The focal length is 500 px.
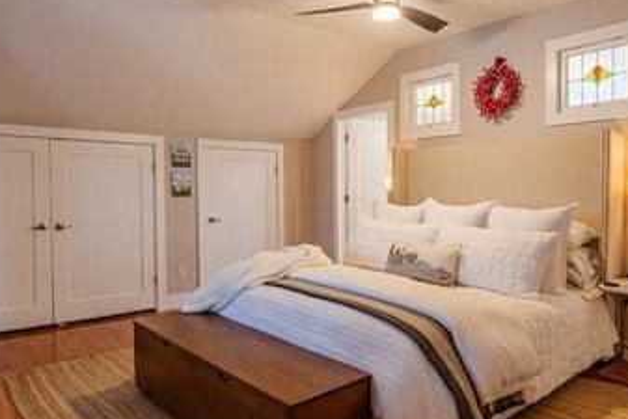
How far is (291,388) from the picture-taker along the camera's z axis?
6.65ft

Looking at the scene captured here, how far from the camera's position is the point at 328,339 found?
241cm

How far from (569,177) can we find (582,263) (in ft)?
2.26

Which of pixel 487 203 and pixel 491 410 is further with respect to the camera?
pixel 487 203

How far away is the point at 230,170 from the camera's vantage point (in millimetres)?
5746

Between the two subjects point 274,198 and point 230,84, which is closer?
point 230,84

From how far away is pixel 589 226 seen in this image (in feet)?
11.3

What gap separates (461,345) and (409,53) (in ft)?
11.9

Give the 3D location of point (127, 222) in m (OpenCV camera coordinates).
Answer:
(-1.81, 0.13, 5.17)

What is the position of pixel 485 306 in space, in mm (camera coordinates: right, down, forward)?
(893, 501, 2530)

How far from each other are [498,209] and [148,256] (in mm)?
3505

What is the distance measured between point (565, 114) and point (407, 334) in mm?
2593

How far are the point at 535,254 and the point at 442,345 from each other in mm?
1120

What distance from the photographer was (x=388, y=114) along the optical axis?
5.28 m

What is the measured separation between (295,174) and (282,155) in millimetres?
298

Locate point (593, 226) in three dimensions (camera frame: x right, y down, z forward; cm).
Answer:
(200, 12, 343)

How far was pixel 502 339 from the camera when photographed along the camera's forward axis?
2.34 meters

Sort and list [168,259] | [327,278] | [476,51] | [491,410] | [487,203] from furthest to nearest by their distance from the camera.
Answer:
[168,259] > [476,51] > [487,203] > [327,278] > [491,410]

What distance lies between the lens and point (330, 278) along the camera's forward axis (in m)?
3.12

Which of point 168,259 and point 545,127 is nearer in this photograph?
point 545,127

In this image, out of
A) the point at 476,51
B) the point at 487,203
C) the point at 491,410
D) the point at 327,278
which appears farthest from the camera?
the point at 476,51

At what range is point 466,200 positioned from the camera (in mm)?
4297

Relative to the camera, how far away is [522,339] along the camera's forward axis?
2.45m
